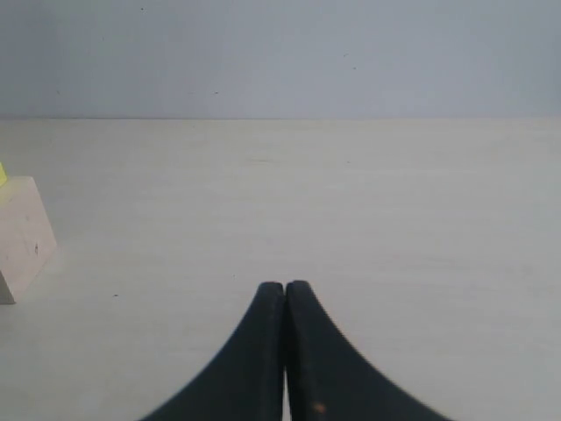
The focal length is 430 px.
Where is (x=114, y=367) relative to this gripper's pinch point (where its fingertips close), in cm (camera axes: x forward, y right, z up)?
(19.3, -12.0, -9.1)

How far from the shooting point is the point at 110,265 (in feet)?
1.330

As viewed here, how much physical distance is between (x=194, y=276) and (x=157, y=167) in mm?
220

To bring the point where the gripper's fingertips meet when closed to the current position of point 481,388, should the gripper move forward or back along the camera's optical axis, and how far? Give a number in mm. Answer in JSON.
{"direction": "forward", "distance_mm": 174}

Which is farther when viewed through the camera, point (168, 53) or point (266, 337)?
point (168, 53)

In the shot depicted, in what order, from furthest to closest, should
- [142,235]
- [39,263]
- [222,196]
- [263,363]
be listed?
1. [222,196]
2. [142,235]
3. [39,263]
4. [263,363]

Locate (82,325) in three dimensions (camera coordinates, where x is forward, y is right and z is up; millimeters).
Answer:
(345, -155, -105)

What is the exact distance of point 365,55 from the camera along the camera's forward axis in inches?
24.90

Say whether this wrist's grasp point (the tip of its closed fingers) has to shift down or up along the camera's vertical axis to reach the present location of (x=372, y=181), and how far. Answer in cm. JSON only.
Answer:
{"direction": "up", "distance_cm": 4.8}

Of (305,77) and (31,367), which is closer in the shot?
(31,367)

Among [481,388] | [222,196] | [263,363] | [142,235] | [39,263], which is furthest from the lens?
[222,196]

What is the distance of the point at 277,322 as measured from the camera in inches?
3.67

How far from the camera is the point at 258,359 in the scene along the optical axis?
79 mm

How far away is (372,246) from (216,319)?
16.8 cm

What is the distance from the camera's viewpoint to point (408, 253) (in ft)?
1.356

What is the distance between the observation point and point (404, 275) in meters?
0.387

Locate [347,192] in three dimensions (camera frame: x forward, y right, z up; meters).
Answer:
(0.506, 0.080, 0.001)

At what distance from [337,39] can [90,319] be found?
1.578 feet

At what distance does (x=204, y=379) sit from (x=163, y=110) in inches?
26.13

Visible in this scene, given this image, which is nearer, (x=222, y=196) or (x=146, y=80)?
(x=222, y=196)

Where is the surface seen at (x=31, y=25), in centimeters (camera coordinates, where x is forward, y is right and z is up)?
(62.3, -35.4, 23.9)

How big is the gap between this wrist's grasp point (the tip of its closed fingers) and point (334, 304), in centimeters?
25.0

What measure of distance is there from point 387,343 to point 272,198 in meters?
0.220

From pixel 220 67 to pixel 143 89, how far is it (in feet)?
0.420

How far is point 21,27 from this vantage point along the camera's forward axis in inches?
24.58

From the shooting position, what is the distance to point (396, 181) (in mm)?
525

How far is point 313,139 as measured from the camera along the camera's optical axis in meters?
0.629
